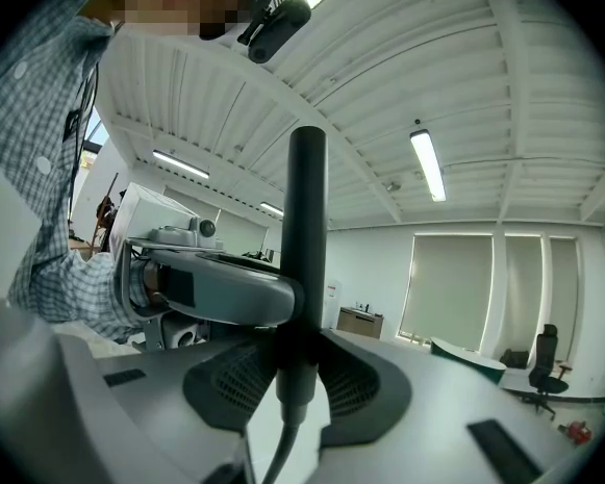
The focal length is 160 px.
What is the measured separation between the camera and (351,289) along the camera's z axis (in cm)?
356.1

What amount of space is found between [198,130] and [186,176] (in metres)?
2.18

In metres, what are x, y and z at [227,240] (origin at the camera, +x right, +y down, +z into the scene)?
(-2.354, -0.048, 4.603)

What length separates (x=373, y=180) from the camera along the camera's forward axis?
219.8cm

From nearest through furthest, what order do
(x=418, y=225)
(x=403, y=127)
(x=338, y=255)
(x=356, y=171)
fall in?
(x=403, y=127) < (x=356, y=171) < (x=418, y=225) < (x=338, y=255)

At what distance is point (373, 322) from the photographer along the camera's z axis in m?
2.58

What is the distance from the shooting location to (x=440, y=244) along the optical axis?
99.04 inches

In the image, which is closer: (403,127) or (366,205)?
(403,127)

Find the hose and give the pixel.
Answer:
(284, 446)

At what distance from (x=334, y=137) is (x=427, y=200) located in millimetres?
2005

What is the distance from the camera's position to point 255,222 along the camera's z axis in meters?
5.04

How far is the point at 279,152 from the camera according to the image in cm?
225.1

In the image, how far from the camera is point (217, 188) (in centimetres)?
399.3

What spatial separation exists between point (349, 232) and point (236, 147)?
3271 millimetres

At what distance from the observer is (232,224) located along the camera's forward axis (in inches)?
185.17

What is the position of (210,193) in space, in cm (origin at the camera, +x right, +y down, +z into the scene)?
(-269.0, -147.5, 411.3)

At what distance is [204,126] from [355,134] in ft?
7.09

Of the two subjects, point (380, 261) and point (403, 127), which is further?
point (380, 261)
